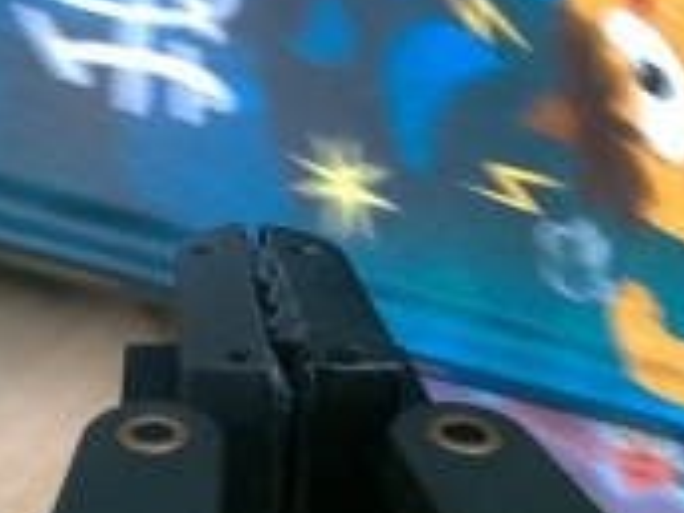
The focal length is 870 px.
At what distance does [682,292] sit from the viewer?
178mm

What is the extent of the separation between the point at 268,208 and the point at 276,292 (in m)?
0.043

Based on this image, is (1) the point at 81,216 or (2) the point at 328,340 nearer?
(2) the point at 328,340

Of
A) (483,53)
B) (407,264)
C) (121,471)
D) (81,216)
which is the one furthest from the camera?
(483,53)

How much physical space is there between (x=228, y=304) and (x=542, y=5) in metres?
0.124

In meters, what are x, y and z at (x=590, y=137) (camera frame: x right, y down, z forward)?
(0.047, -0.023, 0.181)

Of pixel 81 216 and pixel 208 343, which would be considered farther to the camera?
pixel 81 216

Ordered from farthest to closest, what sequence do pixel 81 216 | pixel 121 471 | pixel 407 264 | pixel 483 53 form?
pixel 483 53, pixel 407 264, pixel 81 216, pixel 121 471

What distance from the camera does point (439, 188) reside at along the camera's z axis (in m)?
0.159

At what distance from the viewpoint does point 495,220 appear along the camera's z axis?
0.162m

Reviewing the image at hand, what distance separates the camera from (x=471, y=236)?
15.8 centimetres

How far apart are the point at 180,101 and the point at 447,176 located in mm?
50

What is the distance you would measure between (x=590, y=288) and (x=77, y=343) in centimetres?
9.3

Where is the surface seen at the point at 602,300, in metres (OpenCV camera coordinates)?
(0.045, 0.008, 0.168)

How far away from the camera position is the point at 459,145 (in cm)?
16.4

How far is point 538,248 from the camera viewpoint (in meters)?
0.165

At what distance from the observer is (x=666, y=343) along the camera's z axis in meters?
0.171

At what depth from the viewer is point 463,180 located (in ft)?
0.531

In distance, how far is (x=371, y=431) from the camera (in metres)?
0.082

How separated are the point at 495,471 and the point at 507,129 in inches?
4.30

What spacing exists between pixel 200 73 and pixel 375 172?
34mm

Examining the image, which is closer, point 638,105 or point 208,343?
point 208,343

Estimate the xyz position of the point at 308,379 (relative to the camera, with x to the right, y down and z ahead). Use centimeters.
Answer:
(-0.3, 1.1, 8.1)
